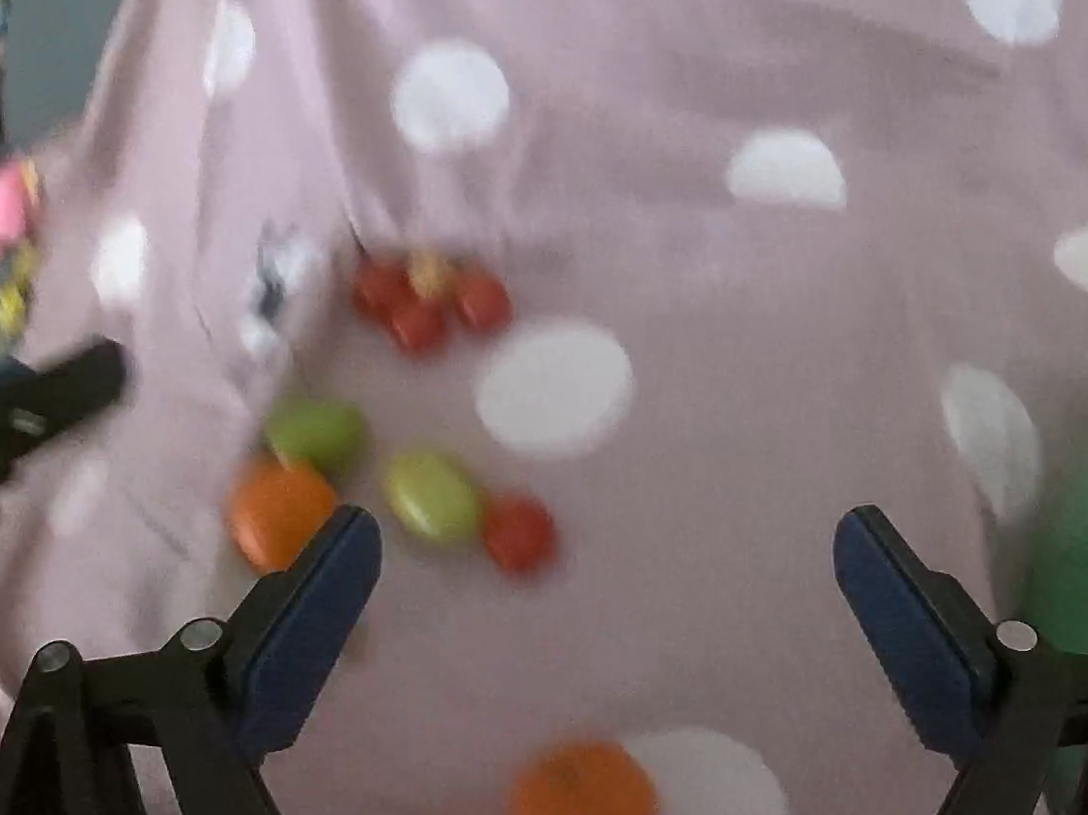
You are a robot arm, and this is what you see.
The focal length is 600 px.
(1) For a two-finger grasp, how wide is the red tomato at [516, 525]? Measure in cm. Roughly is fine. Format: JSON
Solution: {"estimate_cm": 3}
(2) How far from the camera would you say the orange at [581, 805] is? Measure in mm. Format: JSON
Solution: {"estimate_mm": 124}
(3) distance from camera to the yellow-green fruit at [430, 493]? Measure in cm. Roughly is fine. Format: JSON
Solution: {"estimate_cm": 20}
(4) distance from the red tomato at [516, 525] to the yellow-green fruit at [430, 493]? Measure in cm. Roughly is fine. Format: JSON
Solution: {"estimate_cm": 3}
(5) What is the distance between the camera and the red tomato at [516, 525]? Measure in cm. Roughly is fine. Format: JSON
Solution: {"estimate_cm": 20}
